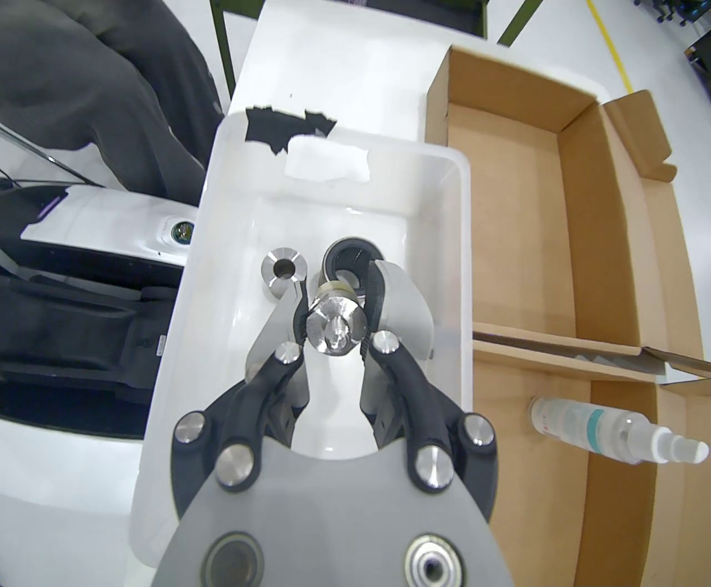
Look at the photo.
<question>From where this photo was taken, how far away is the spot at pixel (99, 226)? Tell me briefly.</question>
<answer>Close to 48.5 cm.</answer>
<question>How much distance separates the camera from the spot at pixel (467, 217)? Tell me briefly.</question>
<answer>20.3 cm or so.</answer>
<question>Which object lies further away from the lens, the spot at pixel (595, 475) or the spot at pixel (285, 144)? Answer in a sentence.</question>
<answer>The spot at pixel (595, 475) lies farther out.</answer>
